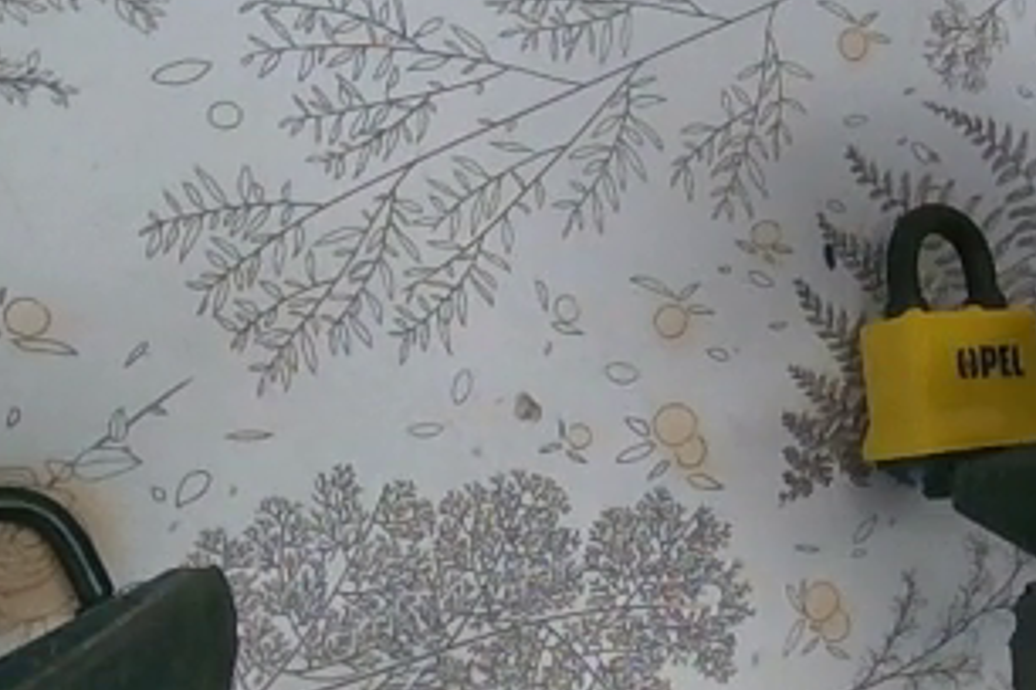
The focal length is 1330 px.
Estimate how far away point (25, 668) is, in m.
0.112
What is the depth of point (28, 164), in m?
0.247
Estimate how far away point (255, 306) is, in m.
0.266
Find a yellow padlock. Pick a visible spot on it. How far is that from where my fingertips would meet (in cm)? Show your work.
Where the fingertips would meet: at (618, 606), depth ≈ 14.9 cm
Yellow padlock: at (953, 380), depth ≈ 31.2 cm
Forward = object depth - fingertip depth = 31.2 - 14.9 = 16.3 cm
Right of the fingertips ≈ 7.7 cm
Down from the fingertips ≈ -3.3 cm
Distance = √(forward² + right² + down²) = √(16.3² + 7.7² + (-3.3)²) = 18.3 cm
